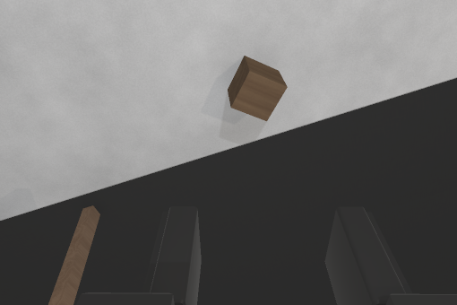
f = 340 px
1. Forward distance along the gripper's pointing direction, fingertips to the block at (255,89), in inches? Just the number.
4.1
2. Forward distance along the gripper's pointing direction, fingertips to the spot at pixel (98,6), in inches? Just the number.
4.6
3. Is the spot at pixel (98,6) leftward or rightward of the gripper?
left
